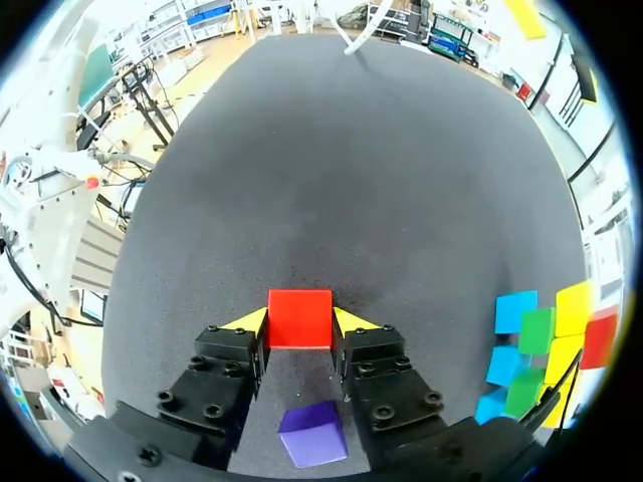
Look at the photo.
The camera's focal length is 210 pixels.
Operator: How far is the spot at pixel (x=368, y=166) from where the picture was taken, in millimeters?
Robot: 159
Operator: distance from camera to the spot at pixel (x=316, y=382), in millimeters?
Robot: 106
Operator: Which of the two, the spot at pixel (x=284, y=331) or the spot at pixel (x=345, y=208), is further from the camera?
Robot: spot at pixel (x=345, y=208)
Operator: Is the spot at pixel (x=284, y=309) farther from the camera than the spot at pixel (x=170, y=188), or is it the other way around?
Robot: spot at pixel (x=170, y=188)
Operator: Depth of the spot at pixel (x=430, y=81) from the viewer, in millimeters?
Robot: 220
